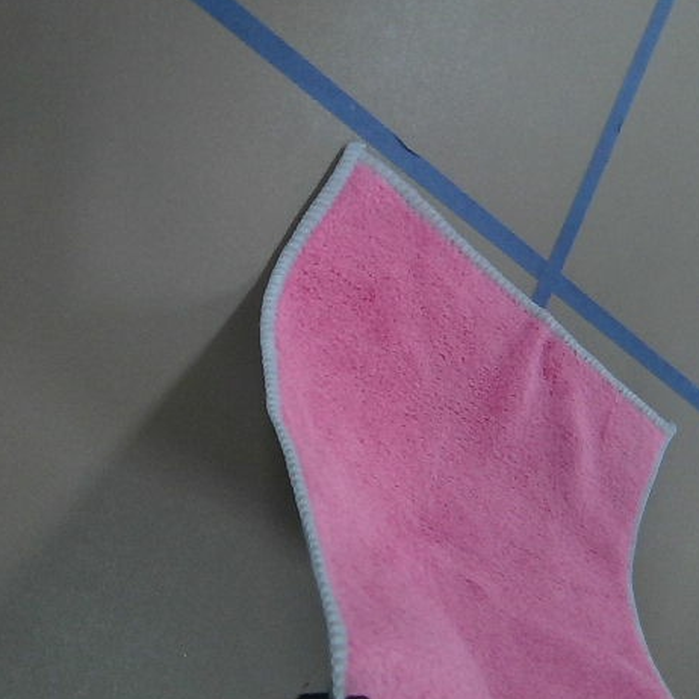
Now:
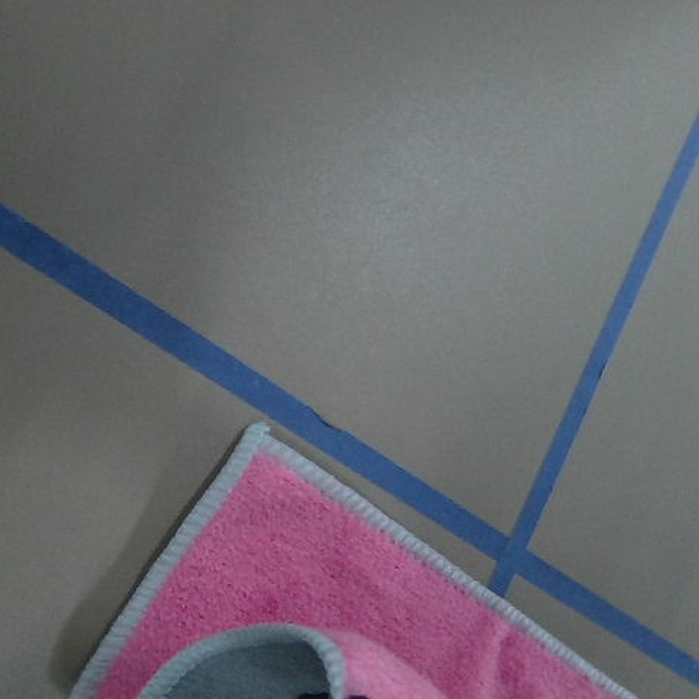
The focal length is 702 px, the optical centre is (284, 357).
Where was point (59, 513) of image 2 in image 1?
[209, 200]
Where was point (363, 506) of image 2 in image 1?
[437, 219]
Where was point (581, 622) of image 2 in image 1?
[604, 338]
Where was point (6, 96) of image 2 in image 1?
out of view
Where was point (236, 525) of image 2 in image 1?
[342, 224]
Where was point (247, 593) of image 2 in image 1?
[352, 283]
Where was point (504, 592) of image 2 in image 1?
[544, 305]
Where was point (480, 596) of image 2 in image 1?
[526, 306]
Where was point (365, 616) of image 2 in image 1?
[440, 311]
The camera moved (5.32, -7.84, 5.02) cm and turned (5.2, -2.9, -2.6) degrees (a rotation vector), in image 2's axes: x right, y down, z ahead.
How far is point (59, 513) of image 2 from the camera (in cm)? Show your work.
Same point in image 1: (209, 200)
Lens distortion: small
Corrected for the turn = (209, 200) rotated by (-5.2, 2.9, 2.6) degrees = (251, 264)
Parallax in y = 264 - 513 = -249 px
Pixels from centre = 264 - 357 = -93 px
Depth = (focal length * move down - pixels from centre * move ahead) / parallax = (702 * (-7.84) - (-93) * 5.02) / (-249) = (-5503.68 - (-466.86)) / (-249) = -5036.82 / (-249) = 20.2 cm
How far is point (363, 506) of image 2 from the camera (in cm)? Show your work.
Same point in image 1: (437, 219)
Lens distortion: small
Corrected for the turn = (437, 219) rotated by (-5.2, 2.9, 2.6) degrees = (477, 291)
Parallax in y = 291 - 506 = -215 px
Pixels from centre = 291 - 357 = -66 px
Depth = (focal length * move down - pixels from centre * move ahead) / parallax = (702 * (-7.84) - (-66) * 5.02) / (-215) = (-5503.68 - (-331.32)) / (-215) = -5172.36 / (-215) = 24.1 cm
